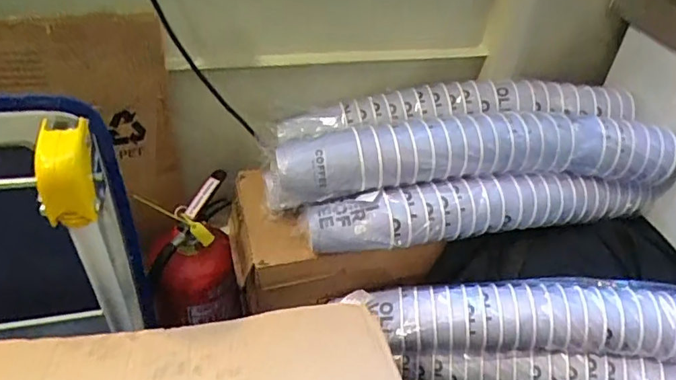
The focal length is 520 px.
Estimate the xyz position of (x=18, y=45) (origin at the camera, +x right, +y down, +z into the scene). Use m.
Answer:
(-0.357, -0.162, 0.589)

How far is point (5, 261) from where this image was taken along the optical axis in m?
0.61

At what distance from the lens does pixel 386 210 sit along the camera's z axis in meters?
0.68

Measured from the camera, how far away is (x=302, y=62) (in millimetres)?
733

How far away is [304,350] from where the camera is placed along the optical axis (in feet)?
1.71

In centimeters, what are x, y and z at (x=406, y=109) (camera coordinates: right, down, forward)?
(10.5, -12.2, 79.4)

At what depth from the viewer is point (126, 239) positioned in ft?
2.23

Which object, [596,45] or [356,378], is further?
[596,45]

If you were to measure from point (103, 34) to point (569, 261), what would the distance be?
70.7 centimetres

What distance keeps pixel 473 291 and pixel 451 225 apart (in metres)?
0.10

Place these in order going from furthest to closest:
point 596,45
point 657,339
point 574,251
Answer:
point 596,45
point 574,251
point 657,339

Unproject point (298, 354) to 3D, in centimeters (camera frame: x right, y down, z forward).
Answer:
(-3.9, 16.3, 51.8)

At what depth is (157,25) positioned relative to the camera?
62.0 centimetres

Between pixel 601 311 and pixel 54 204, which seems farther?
pixel 601 311

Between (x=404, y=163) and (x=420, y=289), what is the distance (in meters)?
0.18

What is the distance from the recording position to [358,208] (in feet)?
2.23

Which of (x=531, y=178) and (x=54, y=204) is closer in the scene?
(x=54, y=204)

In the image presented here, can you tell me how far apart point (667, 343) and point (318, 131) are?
0.55 metres

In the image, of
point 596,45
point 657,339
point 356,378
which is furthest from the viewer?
point 596,45

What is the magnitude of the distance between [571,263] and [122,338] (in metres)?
0.62

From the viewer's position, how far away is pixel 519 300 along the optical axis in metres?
0.69

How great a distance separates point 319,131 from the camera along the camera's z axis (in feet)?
2.58

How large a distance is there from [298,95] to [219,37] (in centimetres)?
14.2
